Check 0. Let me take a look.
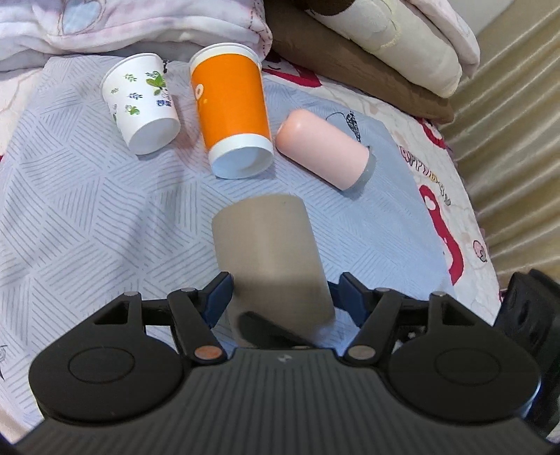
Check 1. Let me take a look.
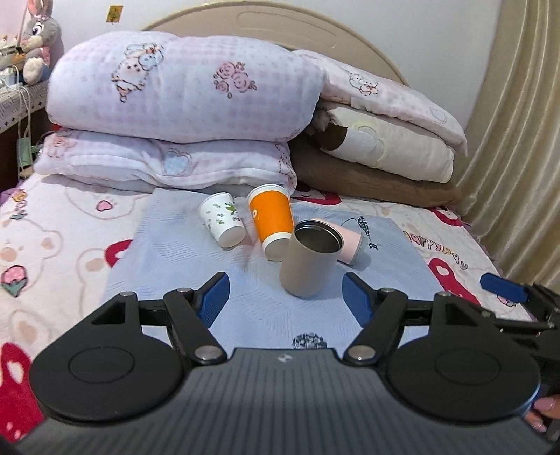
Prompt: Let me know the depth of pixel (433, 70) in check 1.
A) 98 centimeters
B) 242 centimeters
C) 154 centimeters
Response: A

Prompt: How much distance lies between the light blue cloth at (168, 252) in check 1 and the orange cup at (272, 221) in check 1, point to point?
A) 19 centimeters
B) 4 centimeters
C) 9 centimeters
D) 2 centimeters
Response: A

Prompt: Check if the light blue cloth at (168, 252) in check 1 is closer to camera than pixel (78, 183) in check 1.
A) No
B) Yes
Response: B

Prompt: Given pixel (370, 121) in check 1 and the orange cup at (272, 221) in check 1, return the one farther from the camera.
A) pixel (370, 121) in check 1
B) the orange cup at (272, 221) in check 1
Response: A

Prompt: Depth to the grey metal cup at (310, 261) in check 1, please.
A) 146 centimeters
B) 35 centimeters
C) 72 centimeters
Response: B

